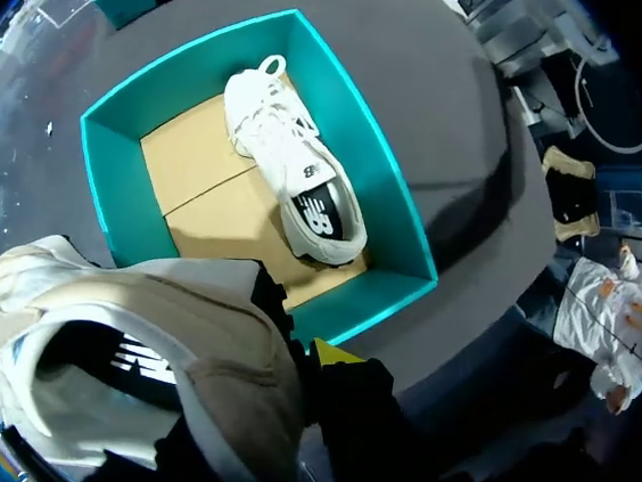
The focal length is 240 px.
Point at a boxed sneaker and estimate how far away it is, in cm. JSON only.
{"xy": [295, 168], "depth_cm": 23.5}
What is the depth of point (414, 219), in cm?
21.8
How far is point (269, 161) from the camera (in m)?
0.249
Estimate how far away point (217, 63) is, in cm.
23.1
